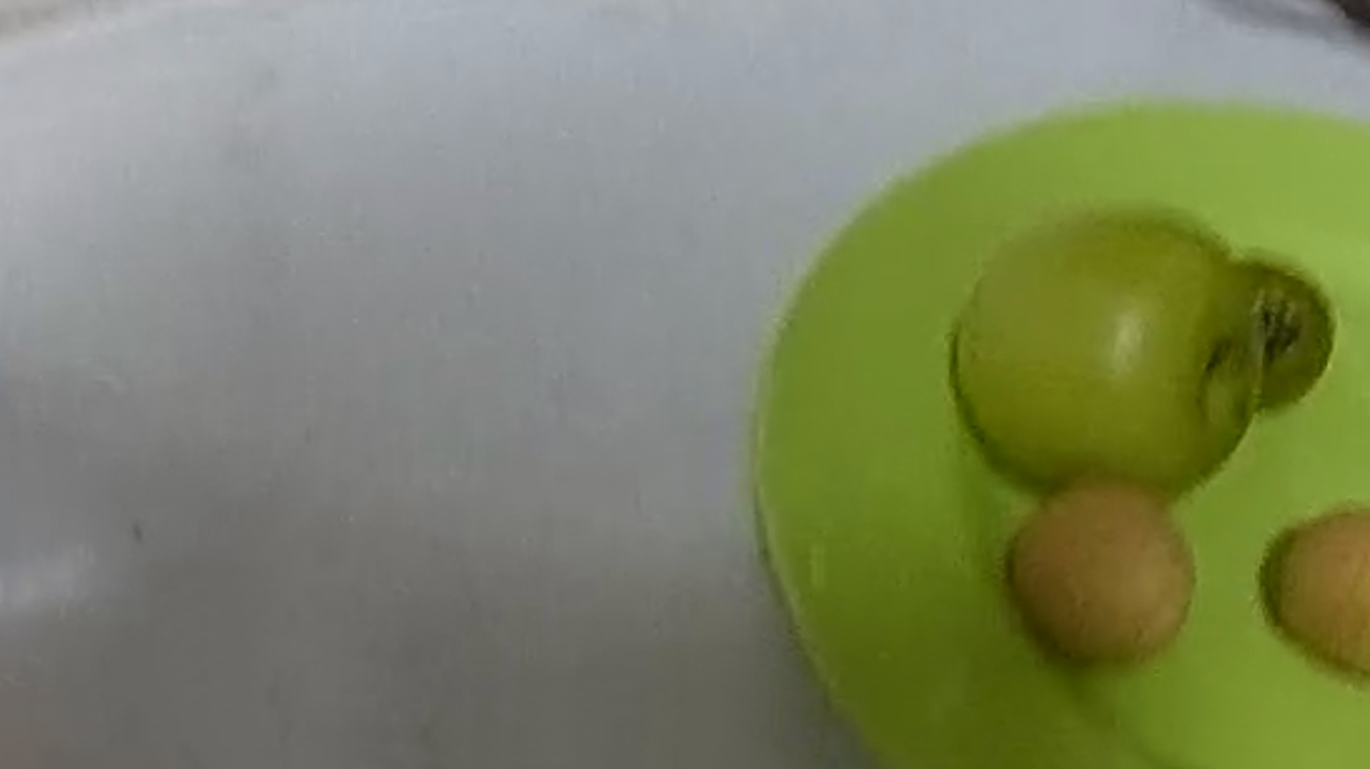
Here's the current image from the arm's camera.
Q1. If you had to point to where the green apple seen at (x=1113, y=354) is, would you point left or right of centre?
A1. Right

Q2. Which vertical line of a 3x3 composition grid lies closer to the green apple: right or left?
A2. Right

